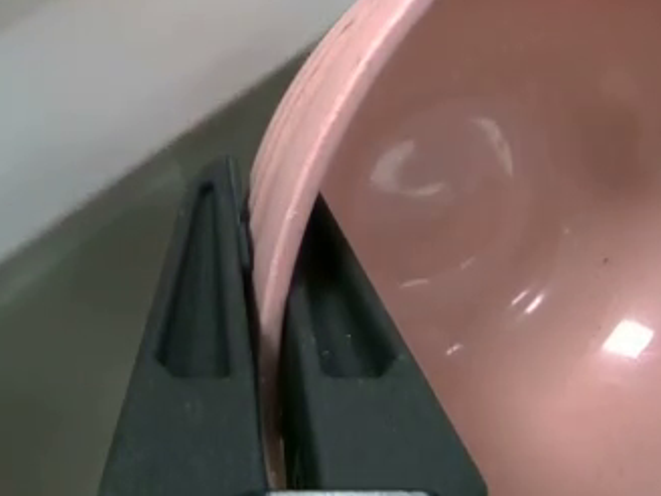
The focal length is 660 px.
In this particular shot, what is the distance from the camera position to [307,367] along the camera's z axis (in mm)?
78

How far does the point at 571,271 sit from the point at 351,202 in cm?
6.1

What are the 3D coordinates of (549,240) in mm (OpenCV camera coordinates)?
(50, -2, 169)

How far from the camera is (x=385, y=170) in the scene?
5.69 inches

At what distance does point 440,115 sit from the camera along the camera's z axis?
0.146 m

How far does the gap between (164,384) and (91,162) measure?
8.9cm

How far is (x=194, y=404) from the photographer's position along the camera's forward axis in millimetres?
71

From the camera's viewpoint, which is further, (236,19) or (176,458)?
(236,19)

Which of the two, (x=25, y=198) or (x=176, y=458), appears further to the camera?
(x=25, y=198)

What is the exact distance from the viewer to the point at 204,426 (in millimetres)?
70

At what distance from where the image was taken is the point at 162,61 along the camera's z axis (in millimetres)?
151

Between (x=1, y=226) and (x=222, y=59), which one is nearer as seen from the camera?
(x=1, y=226)

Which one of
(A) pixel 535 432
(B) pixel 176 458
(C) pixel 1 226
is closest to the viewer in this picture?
(B) pixel 176 458

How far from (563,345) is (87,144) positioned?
0.398ft

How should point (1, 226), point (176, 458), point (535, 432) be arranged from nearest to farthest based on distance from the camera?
point (176, 458), point (1, 226), point (535, 432)

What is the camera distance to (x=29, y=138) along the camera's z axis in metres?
0.131

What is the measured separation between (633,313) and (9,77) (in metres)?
0.150

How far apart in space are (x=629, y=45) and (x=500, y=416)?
85 mm

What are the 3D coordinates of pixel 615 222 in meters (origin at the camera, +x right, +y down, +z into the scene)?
(0.065, -0.006, 0.170)

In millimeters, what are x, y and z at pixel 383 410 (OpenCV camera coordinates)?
(5, 18, 75)

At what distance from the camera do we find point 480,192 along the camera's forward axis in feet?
0.520

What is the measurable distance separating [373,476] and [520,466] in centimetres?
10.3

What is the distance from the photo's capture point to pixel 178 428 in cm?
6.9
